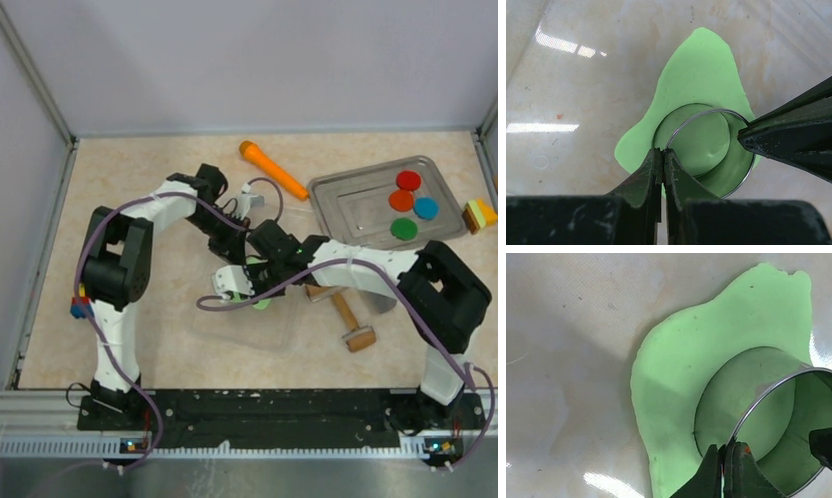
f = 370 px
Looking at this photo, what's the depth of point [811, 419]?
~18.0cm.
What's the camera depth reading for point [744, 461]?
~11.4cm.
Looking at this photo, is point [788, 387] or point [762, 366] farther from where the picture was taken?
Point [788, 387].
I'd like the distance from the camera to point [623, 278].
~13.5cm.
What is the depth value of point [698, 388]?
~16.3cm.
